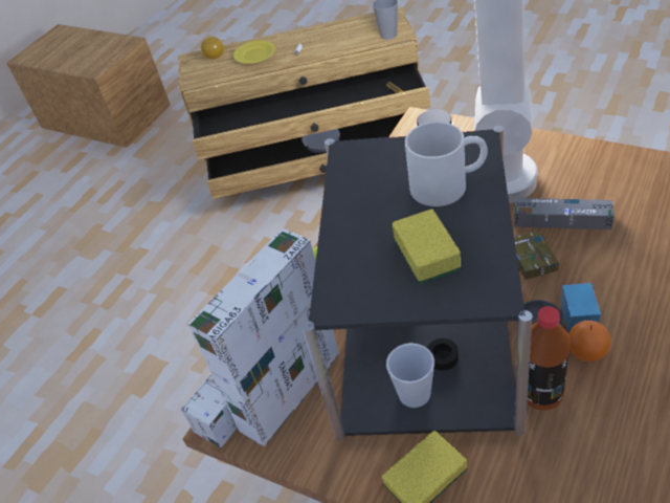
> Given pixel [535, 106] and the sponge seen at [426, 246], return the one farther from the camera.
A: the sponge seen at [426, 246] B: pixel [535, 106]
B
> Given pixel [393, 69] and pixel [283, 256], return the one farther from the camera.
A: pixel [393, 69] B: pixel [283, 256]
A
> Given the box seen at [534, 256] and the bottle seen at [548, 361], return the one farther from the camera.
A: the box B: the bottle
A
> Given pixel [246, 222] and pixel [428, 422], return the one farther from the camera.
A: pixel [428, 422] B: pixel [246, 222]
B
> How far does pixel [231, 429] lie from the point of view of this shot?
A: 47.4in B: 71.9in
A
> what depth is pixel [287, 300] at
A: 42.9in B: 82.6in C: 159.2in
A
